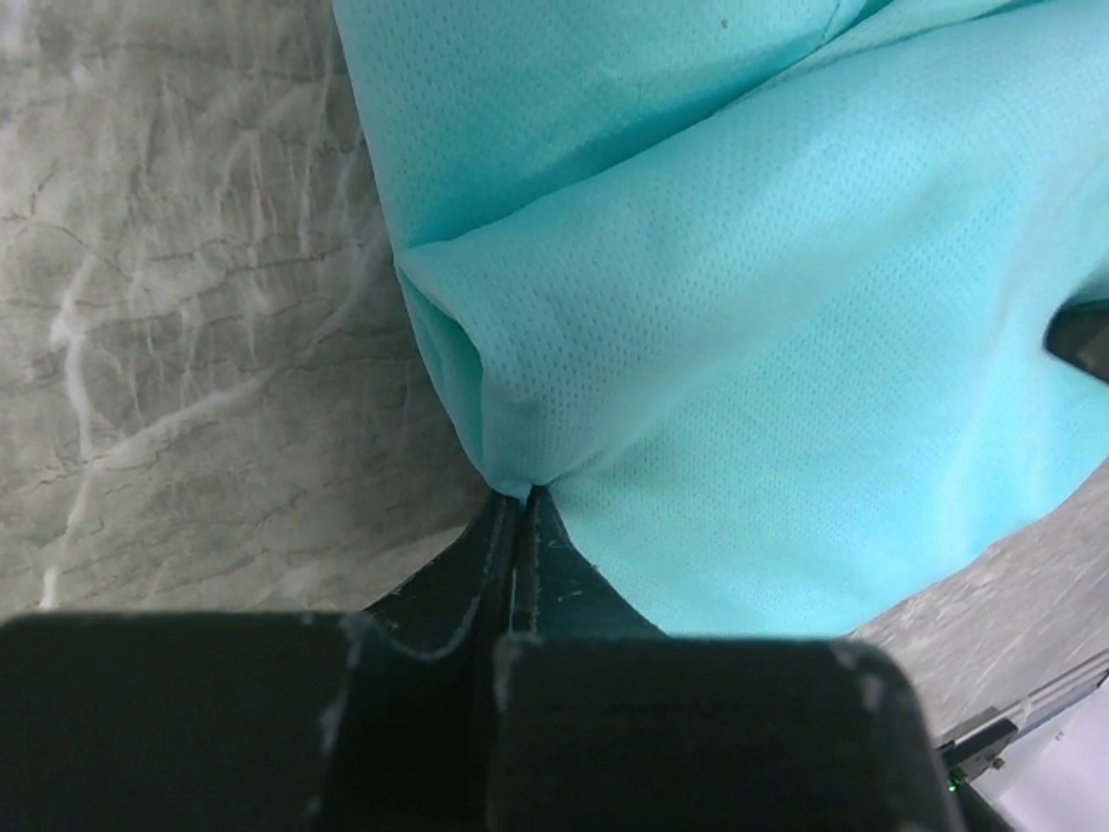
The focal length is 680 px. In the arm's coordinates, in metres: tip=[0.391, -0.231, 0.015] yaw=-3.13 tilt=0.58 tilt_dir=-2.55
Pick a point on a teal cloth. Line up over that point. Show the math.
Teal cloth: at (740, 259)
Where the gripper would land: (515, 489)
Gap right in the image ≈ 0.026 m
Gap up in the image ≈ 0.059 m
Image right, in the arm's axes = (cos(yaw), sin(yaw)) = (cos(-3.13), sin(-3.13)) = (-1.000, -0.012)
Image up, in the arm's axes = (-sin(yaw), cos(yaw)) = (0.012, -1.000)
Move = gap right · image right + gap up · image up = 0.026 · (-1.000, -0.012) + 0.059 · (0.012, -1.000) = (-0.025, -0.059) m
Target = tip + move = (0.391, -0.231) + (-0.025, -0.059) = (0.366, -0.290) m
Length of the move = √((-0.025)² + (-0.059)²) = 0.064 m
Lined up before the move (within 0.02 m)? 0.064 ≥ 0.02, so no
